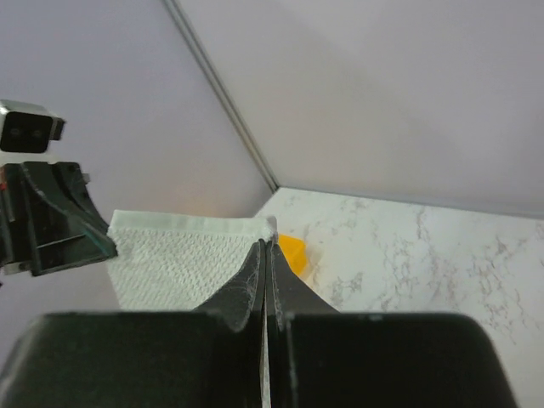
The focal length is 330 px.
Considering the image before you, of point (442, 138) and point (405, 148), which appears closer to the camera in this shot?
point (442, 138)

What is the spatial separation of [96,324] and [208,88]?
99.7 cm

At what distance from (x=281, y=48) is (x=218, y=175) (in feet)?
1.389

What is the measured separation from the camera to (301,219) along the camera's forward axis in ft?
3.053

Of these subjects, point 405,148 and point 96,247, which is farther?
point 405,148

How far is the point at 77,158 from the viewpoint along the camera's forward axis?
2.501 ft

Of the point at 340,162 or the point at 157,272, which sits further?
the point at 340,162

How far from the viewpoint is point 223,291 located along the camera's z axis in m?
0.091

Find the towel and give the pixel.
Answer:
(183,268)

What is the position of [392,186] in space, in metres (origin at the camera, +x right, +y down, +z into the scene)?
(0.298, -0.045, 0.811)

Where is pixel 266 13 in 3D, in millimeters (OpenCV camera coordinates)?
(-8, -408, 701)

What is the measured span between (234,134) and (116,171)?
1.214 feet

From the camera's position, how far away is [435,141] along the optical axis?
65.4 centimetres

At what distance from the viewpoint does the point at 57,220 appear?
0.290 m

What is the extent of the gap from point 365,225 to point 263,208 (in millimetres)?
367

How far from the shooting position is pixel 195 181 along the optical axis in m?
0.970

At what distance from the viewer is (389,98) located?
654mm

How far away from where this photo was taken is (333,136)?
82.0 centimetres
